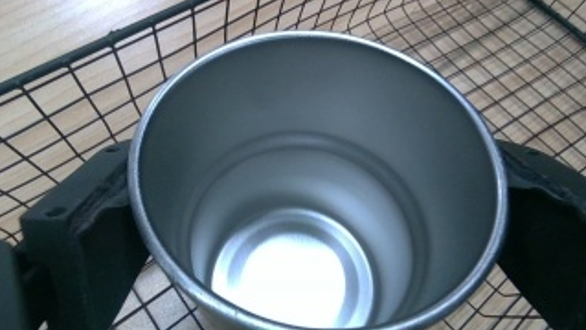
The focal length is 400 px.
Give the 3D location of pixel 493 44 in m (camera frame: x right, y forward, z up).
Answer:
(0.116, 0.230, 0.070)

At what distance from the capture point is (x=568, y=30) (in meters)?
0.239

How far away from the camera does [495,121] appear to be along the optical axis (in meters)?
0.206

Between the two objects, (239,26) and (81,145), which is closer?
(81,145)

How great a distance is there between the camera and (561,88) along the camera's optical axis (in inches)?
8.61

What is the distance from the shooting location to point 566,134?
0.678 ft

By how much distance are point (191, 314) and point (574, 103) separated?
0.222 meters

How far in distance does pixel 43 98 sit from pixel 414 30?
0.202 m

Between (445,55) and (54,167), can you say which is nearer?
(54,167)

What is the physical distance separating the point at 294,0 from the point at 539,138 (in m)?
0.154

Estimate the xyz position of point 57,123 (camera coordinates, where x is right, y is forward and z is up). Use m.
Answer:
(-0.113, 0.191, 0.020)

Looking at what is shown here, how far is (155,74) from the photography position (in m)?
0.206

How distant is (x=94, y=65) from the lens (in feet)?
0.678

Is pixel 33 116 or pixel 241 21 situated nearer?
pixel 33 116

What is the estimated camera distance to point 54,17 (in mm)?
219

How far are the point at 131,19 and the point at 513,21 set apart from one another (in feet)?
0.737

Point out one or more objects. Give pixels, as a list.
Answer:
- steel cup (316,211)

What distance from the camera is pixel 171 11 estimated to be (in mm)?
117
